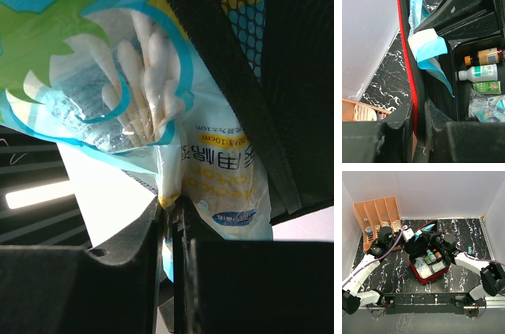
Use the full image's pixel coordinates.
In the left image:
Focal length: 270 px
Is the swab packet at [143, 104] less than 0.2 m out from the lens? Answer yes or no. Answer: yes
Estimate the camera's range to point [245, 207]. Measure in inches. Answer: I'd say 5.9 in.
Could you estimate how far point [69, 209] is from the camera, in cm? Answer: The camera is 223.0 cm from point [69, 209].
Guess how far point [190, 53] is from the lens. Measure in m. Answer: It's roughly 0.110 m from the lens.
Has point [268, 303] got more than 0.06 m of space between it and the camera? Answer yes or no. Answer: no
